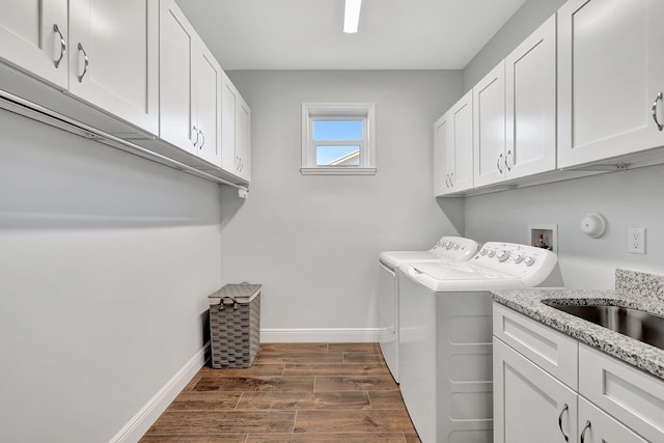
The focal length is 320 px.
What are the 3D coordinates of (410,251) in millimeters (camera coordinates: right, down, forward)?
(740, 284, 3057)

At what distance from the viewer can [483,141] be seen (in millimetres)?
2109

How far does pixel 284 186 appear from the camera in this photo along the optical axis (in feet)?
10.3

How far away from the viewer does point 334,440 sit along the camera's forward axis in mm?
1782

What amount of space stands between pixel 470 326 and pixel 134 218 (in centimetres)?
179

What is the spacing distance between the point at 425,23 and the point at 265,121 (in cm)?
161

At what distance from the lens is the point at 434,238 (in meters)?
3.13

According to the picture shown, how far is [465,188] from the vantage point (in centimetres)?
241

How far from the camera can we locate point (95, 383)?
142 centimetres

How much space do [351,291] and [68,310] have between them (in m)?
2.26

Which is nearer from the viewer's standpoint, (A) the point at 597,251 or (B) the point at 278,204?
(A) the point at 597,251

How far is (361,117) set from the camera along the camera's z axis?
128 inches

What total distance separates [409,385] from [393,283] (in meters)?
0.67

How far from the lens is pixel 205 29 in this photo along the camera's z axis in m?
2.45

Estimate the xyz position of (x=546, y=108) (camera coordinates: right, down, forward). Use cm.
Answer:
(97, -51, 147)

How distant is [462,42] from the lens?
104 inches

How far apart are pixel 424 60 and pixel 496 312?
241 cm

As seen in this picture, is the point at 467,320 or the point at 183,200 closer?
the point at 467,320

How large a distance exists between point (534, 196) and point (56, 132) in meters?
2.47

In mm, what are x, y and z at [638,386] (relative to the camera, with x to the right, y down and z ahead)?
(738, 397, 779)

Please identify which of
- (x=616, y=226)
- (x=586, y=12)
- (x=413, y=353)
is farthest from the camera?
(x=413, y=353)

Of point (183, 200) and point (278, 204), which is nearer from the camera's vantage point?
point (183, 200)

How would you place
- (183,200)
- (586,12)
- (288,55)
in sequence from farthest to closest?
(288,55), (183,200), (586,12)
